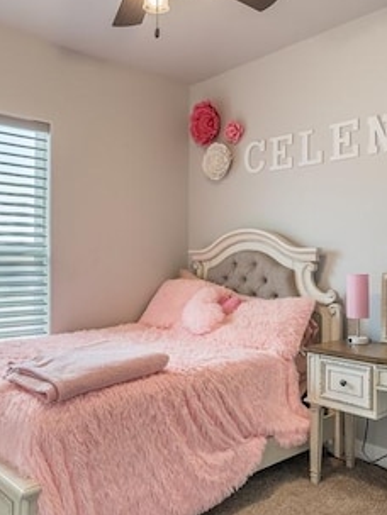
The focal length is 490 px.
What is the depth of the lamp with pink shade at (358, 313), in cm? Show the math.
Edge pixels: (357, 273), (357, 345)
Real size ≈ 37.9 cm
Apparent size = 345 − 273 = 72 px
Depth = focal length × real size / apparent size = 490 × 37.9 / 72 = 257.9 cm
